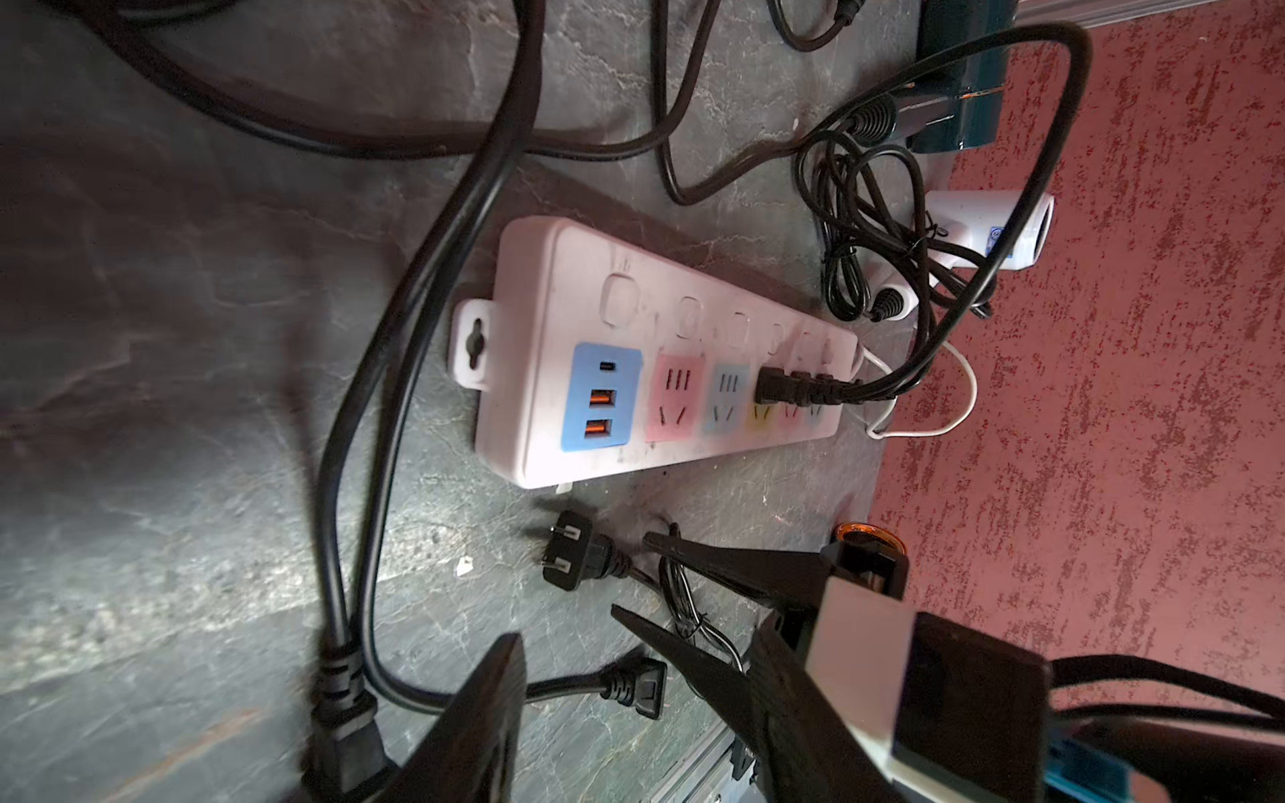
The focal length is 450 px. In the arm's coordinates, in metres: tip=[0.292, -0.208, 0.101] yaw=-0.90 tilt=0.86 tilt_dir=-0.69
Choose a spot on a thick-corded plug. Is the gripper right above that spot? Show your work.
Thick-corded plug: at (340, 729)
Going straight down, the gripper lands at: (439, 502)
Offset right in the picture ≈ -0.042 m
Offset up in the picture ≈ -0.042 m
Picture right, in the arm's axes = (cos(yaw), sin(yaw)) = (cos(-0.90), sin(-0.90)) = (0.622, -0.783)
Picture up, in the arm's axes = (-sin(yaw), cos(yaw)) = (0.783, 0.622)
Move = offset right × picture right + offset up × picture up = -0.042 × (0.622, -0.783) + (-0.042) × (0.783, 0.622) = (-0.059, 0.007) m
New position = tip + move = (0.292, -0.208) + (-0.059, 0.007) = (0.233, -0.201) m
Distance to move = √((-0.059)² + 0.007²) = 0.059 m
Lined up (within 0.02 m)? 0.059 ≥ 0.02, so no
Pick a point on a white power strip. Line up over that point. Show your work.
White power strip: at (660, 362)
Going straight down, the gripper lands at: (439, 502)
Offset right in the picture ≈ 0.078 m
Offset up in the picture ≈ 0.036 m
Picture right, in the arm's axes = (cos(yaw), sin(yaw)) = (cos(-0.90), sin(-0.90)) = (0.622, -0.783)
Picture up, in the arm's axes = (-sin(yaw), cos(yaw)) = (0.783, 0.622)
Move = offset right × picture right + offset up × picture up = 0.078 × (0.622, -0.783) + 0.036 × (0.783, 0.622) = (0.077, -0.039) m
New position = tip + move = (0.292, -0.208) + (0.077, -0.039) = (0.369, -0.247) m
Distance to move = √(0.077² + (-0.039)²) = 0.086 m
Lined up to begin with (within 0.02 m)? 0.086 ≥ 0.02, so no
